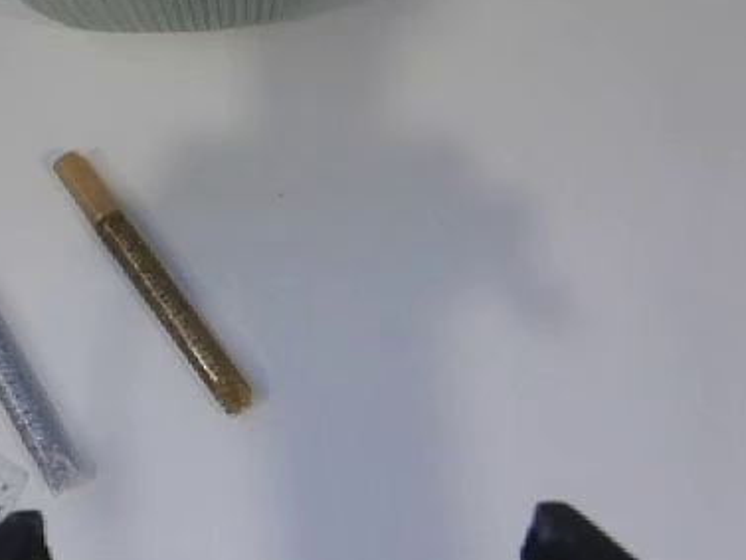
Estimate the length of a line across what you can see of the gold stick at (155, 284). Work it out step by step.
Actual size ~ 13.0 cm
Opposite edges: (62, 154), (244, 408)
Size in pixels = sqrt((244 - 62)**2 + (408 - 154)**2) = 312 px
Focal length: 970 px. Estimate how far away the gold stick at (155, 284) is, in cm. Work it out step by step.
Depth = focal length * actual size / size in pixels = 970 * 13.0 / 312 = 40.4 cm
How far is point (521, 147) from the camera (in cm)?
41.6
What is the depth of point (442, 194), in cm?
41.4
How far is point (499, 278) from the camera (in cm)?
40.9
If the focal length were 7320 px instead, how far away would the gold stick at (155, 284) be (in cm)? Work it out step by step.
Depth = focal length * actual size / size in pixels = 7320 * 13.0 / 312 = 305.0 cm
